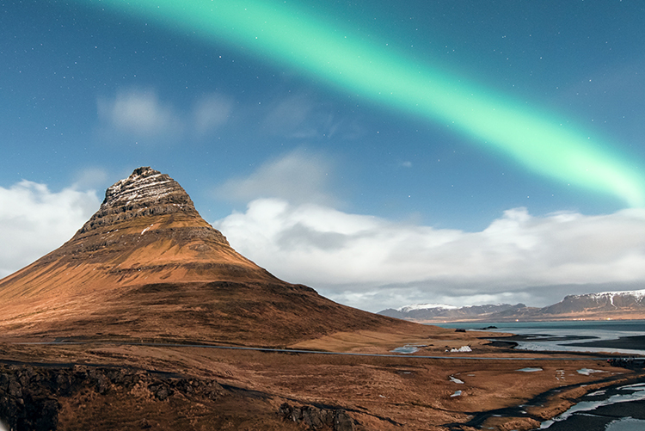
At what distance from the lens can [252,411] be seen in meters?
38.1

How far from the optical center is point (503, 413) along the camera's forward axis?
60693mm

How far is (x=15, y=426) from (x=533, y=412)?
5566cm

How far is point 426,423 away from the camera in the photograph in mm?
50184

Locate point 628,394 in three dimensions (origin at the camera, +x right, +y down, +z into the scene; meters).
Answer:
(42.21, 26.14, 78.07)

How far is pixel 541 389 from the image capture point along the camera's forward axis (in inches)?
3074

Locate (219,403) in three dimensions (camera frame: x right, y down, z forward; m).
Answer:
(-8.91, 15.63, 39.00)

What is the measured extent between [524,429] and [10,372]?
1916 inches

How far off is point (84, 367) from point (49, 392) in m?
4.91

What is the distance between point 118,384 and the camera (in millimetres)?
38371

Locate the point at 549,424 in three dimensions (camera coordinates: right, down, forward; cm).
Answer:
(2342, 2292, 5736)

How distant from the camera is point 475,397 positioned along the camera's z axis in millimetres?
69407

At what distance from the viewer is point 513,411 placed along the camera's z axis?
6193cm

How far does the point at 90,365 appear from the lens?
45.1 m

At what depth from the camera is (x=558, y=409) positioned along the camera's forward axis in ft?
212
